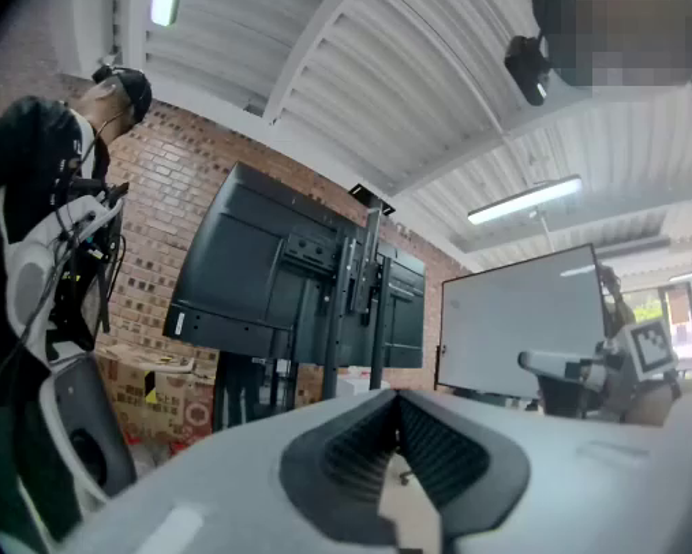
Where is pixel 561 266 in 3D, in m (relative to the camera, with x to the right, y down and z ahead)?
(1.221, -0.079, 0.791)

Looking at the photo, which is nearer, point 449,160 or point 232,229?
point 232,229

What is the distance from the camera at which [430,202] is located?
2.347 metres

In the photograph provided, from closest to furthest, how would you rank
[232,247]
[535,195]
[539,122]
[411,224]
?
[232,247]
[539,122]
[535,195]
[411,224]

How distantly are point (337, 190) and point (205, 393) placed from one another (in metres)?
1.759

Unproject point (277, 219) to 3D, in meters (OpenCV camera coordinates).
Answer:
(-0.267, -0.224, 0.790)

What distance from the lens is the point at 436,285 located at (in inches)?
91.90

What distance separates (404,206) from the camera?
91.17 inches

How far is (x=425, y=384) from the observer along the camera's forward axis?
1.904 meters

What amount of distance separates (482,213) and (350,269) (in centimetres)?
174.0

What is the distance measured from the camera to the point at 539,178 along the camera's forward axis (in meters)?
1.415

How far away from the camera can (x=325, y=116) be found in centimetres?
162.4

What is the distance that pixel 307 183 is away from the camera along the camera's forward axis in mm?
1676

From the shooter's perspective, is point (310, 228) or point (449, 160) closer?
point (310, 228)

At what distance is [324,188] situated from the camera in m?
1.759

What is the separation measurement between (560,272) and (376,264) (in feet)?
3.557

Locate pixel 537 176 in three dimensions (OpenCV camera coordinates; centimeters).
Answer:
(186.3, -107.1, 142.0)

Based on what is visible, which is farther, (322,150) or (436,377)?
(322,150)

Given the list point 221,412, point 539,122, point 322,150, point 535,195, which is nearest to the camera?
point 221,412

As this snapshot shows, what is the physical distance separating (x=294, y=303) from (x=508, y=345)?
4.093 feet

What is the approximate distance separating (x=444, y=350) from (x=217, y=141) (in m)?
2.377

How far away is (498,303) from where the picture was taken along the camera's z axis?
1126mm

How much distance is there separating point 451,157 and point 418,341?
63.54 inches
